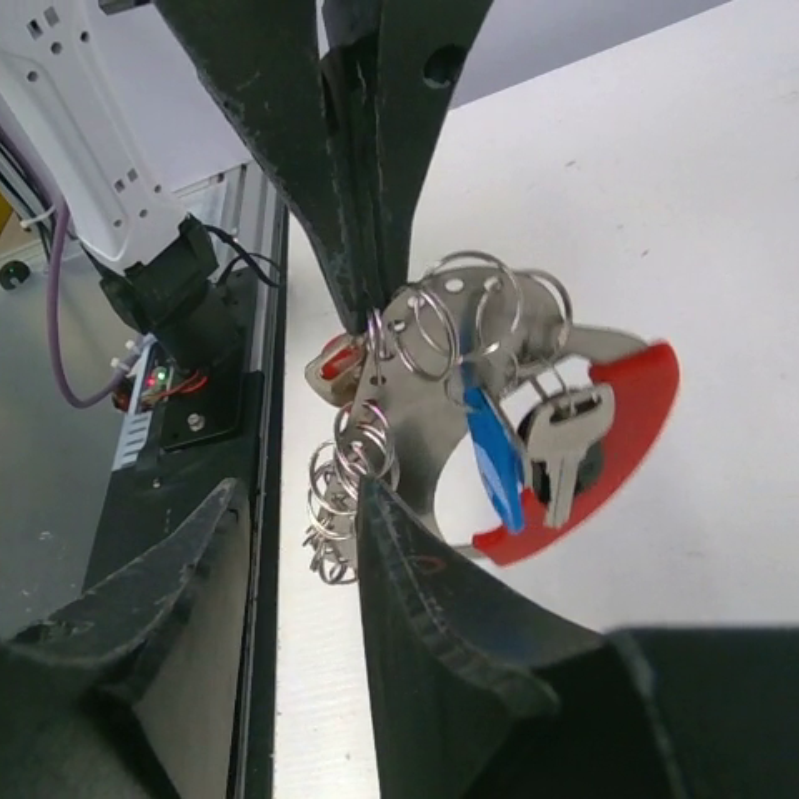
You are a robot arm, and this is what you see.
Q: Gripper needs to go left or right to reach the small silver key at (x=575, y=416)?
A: right
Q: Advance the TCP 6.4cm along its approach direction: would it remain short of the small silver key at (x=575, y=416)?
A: no
